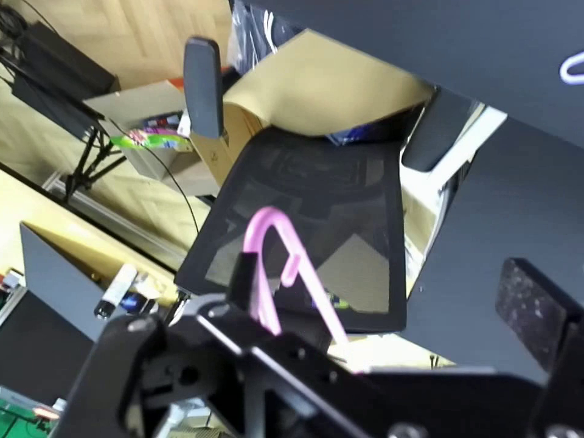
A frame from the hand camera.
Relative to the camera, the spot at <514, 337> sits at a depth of 0.98 metres.
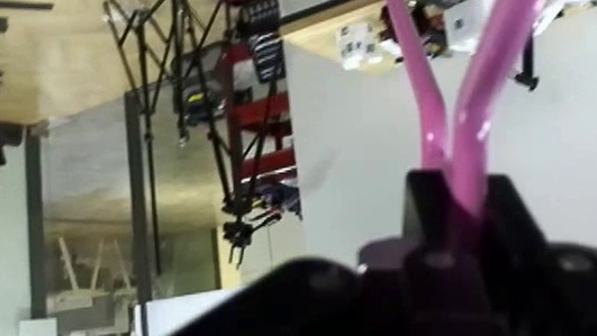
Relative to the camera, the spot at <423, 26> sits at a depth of 2.10 metres.
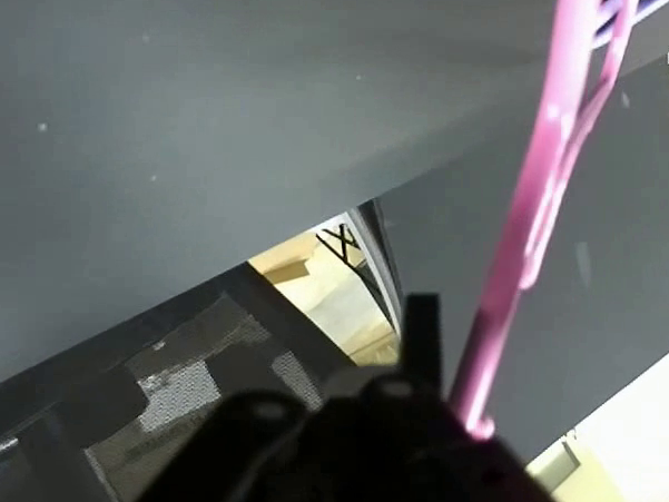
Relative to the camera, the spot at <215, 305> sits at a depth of 0.77 metres.
